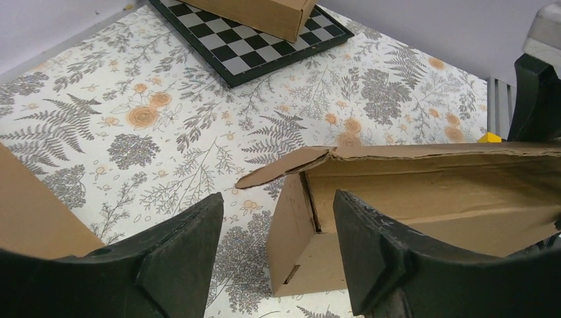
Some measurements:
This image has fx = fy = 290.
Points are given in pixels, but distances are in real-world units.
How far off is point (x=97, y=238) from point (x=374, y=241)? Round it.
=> About 12 in, straight-line.
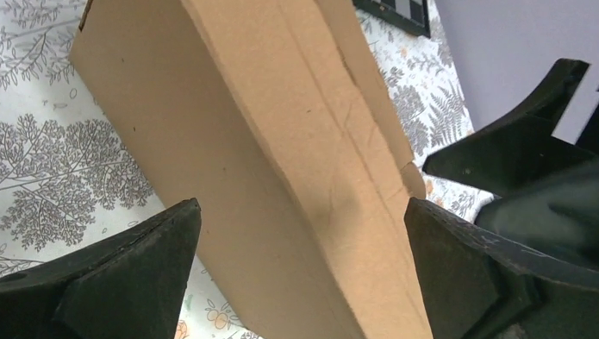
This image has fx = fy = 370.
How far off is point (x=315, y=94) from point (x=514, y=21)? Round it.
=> About 23 in, straight-line.
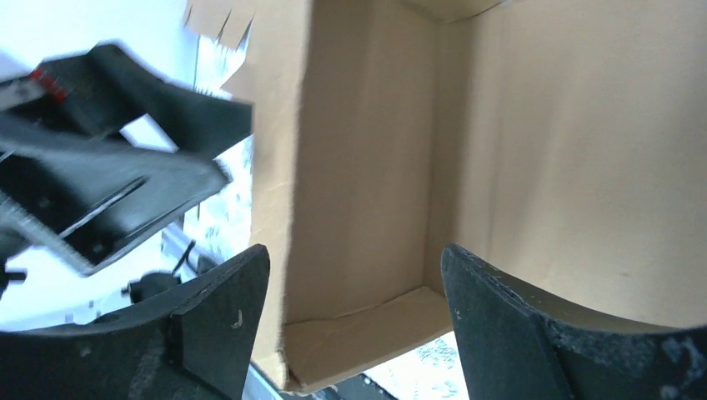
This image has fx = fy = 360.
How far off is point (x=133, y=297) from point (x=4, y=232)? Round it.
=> About 12 in, straight-line.
